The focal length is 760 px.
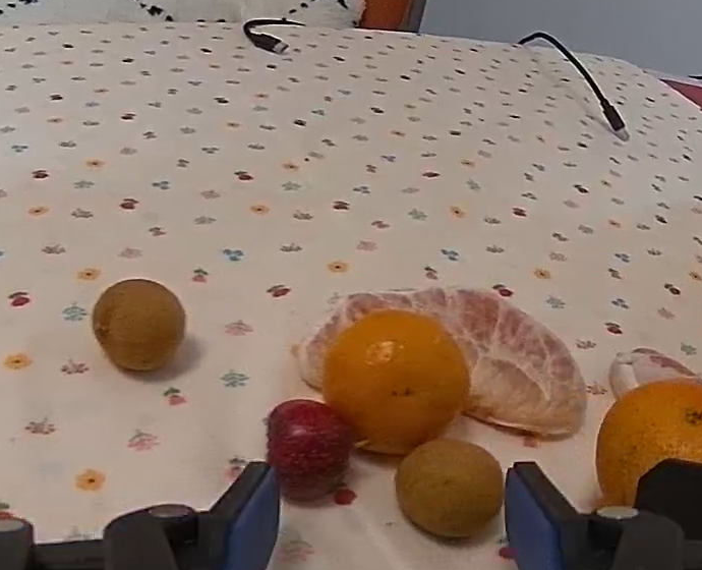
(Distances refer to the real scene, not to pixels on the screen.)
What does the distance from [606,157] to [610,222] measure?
0.088 meters

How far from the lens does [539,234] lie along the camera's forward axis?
13.31 inches

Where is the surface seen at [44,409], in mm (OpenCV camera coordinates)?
(-86, 34, 199)

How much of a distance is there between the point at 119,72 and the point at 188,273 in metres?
0.206

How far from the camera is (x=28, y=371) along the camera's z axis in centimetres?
21.0

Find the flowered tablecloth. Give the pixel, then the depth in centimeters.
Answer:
[100,150], 33.0 centimeters

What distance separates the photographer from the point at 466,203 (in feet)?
1.135

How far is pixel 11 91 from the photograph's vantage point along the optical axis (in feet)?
1.218

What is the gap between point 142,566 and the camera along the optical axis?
0.087m

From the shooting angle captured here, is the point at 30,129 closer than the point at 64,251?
No

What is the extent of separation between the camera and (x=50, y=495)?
0.176 metres

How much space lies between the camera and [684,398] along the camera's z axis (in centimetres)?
17.1

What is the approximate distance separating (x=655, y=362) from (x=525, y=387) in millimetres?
48

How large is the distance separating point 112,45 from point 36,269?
254 mm

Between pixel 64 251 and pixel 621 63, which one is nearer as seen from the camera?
pixel 64 251

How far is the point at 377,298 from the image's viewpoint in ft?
0.789

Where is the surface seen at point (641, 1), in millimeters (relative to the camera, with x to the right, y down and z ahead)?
(517, -515, 1227)

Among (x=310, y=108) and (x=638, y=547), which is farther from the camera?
(x=310, y=108)
